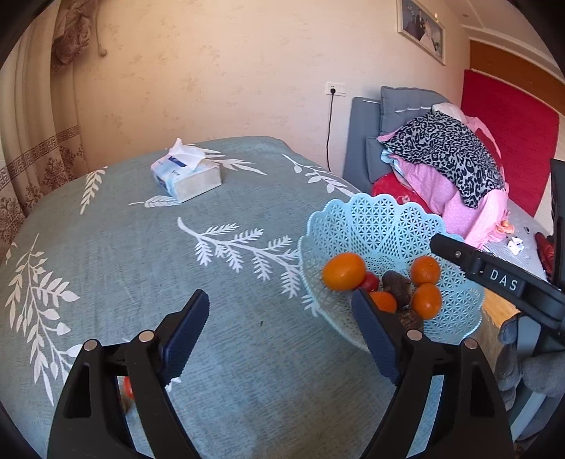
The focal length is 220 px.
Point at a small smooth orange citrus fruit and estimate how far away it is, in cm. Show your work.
Location: (344, 271)
Edges: (343, 252), (343, 290)
Size in pixels = 290 - 252 = 38 px
True size ≈ 3.5 cm
Depth = focal length × true size / size in pixels = 220 × 3.5 / 38 = 20.3 cm
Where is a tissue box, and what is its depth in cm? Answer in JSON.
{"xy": [183, 185], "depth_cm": 32.4}
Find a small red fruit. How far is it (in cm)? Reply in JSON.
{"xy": [371, 281], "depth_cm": 20.2}
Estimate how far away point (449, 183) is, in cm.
88.8
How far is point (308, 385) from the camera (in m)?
0.147
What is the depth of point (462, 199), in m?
0.830
